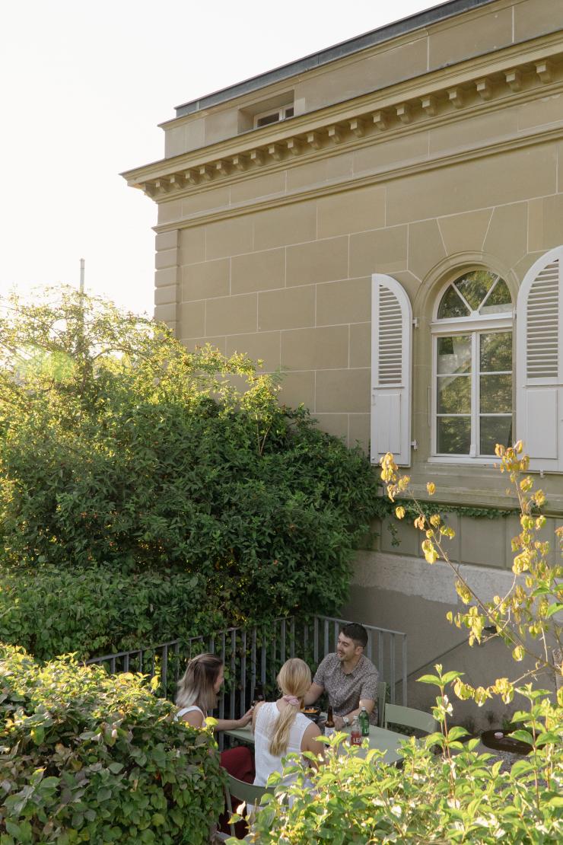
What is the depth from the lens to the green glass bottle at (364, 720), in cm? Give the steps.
Edges: (363, 707), (364, 737)
Actual span across the line of sight ~ 24.3 cm
Apparent span = sqrt((364 - 363)**2 + (737 - 707)**2) = 30 px
Focal length ~ 790 px
Distance = focal length * actual span / apparent span = 790 * 24.3 / 30 = 639.9 cm
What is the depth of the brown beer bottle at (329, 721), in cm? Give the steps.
Edges: (329, 705), (328, 737)
Actual span across the line of sight ~ 25.5 cm
Apparent span = sqrt((329 - 328)**2 + (737 - 705)**2) = 32 px
Distance = focal length * actual span / apparent span = 790 * 25.5 / 32 = 629.5 cm
